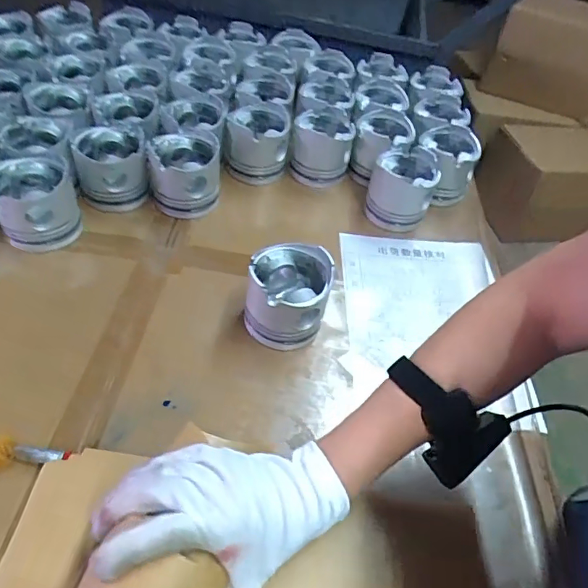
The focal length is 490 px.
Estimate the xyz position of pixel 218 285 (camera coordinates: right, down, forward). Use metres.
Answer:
(-0.096, -0.011, 0.625)

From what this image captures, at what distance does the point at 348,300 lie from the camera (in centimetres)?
63.3

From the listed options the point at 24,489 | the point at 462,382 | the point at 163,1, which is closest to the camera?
the point at 462,382

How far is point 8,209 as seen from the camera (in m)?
0.587

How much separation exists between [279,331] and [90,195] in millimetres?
354

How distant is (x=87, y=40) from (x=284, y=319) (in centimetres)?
73.9

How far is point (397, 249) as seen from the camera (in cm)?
73.0

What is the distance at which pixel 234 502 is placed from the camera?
13.12 inches

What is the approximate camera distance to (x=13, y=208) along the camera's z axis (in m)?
0.587

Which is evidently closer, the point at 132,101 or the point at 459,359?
the point at 459,359

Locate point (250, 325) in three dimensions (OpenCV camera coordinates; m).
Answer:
(-0.051, 0.037, 0.570)

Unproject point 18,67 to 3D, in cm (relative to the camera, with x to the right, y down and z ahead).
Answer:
(-44.9, -36.9, 80.1)

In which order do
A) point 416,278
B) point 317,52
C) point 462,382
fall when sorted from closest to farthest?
point 462,382 < point 416,278 < point 317,52

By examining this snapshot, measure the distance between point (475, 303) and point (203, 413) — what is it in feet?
0.944

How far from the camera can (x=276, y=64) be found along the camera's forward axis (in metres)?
0.943

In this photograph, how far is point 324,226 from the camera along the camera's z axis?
80.9cm

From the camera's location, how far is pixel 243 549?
32.8 centimetres

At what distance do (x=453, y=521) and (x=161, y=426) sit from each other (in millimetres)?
294

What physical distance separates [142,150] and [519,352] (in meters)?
0.526

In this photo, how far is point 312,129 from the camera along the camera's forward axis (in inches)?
30.55

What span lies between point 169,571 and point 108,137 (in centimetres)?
59.2

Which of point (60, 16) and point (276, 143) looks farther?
point (60, 16)

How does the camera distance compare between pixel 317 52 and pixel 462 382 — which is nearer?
pixel 462 382
